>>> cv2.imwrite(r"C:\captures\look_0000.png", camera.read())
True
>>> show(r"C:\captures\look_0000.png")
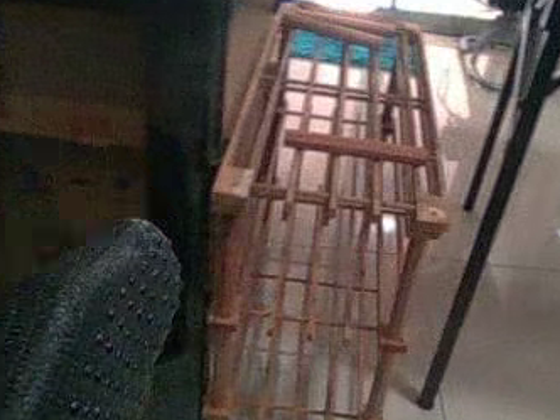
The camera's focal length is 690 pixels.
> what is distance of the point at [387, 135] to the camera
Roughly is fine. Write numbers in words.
Ninety centimetres.
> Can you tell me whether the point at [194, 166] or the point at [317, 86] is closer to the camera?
The point at [194, 166].
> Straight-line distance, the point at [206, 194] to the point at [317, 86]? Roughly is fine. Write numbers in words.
Twenty-five centimetres.
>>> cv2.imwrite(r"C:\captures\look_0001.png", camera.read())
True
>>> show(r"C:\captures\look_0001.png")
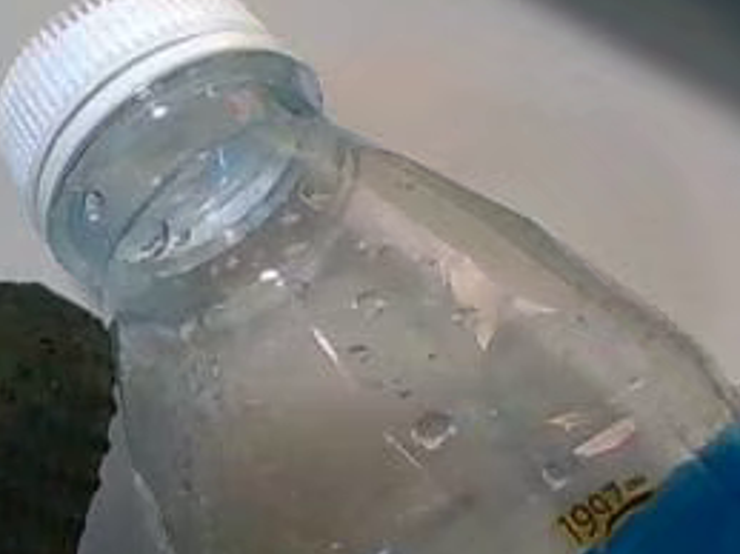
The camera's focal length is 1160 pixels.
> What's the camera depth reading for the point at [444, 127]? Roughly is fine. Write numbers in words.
Fourteen centimetres.
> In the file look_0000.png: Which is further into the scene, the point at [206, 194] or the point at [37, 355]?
The point at [206, 194].
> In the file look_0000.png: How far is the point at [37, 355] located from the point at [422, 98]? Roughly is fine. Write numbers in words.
Eighty-nine centimetres.
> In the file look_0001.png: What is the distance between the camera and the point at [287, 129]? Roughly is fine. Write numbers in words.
Ten centimetres.
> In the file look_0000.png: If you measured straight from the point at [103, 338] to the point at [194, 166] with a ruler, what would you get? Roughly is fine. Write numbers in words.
Sixty-three centimetres.
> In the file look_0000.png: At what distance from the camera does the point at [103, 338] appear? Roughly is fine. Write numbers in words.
Eight centimetres.
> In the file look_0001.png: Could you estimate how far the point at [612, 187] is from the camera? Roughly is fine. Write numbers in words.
Fourteen centimetres.
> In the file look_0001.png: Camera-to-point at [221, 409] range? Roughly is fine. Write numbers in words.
Nine centimetres.
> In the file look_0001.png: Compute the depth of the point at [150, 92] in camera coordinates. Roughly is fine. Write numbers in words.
Ten centimetres.
